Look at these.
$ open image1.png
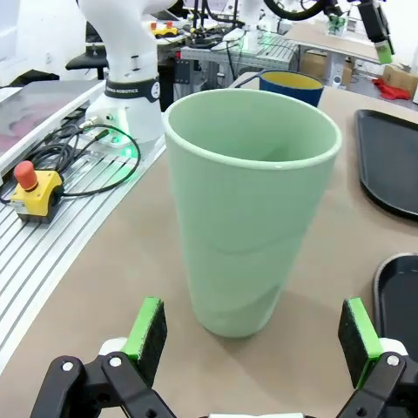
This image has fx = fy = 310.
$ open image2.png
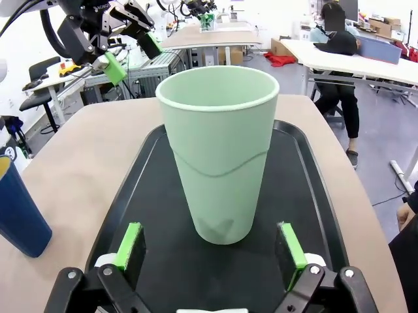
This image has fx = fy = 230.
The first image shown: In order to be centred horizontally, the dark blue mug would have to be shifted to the left.
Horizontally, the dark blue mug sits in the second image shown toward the left.
